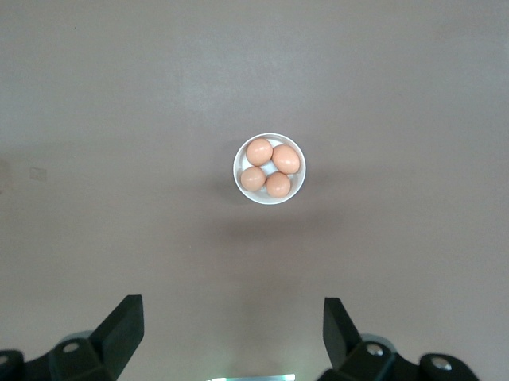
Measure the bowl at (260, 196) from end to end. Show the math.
Actual span ≈ 12.0 cm
Endpoints: (269, 132), (269, 204)
Apparent span = 204 - 132 = 72 px
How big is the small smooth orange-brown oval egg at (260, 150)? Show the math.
Actual span ≈ 4.6 cm
Endpoints: (249, 161), (269, 142)
Apparent span = sqrt((269 - 249)^2 + (161 - 142)^2) = 28 px
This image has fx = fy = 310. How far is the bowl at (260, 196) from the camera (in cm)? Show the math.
Distance = focal length * actual span / apparent span = 310 * 12.0 / 72 = 51.7 cm
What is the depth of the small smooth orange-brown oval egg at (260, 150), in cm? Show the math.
Distance = focal length * actual span / apparent span = 310 * 4.6 / 28 = 50.9 cm
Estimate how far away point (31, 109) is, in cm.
52.9
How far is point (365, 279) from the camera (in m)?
0.61
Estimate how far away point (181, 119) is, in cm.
53.4
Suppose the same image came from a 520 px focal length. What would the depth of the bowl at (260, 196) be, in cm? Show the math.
Distance = focal length * actual span / apparent span = 520 * 12.0 / 72 = 86.7 cm
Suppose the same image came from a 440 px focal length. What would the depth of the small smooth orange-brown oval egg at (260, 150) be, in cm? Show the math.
Distance = focal length * actual span / apparent span = 440 * 4.6 / 28 = 72.3 cm
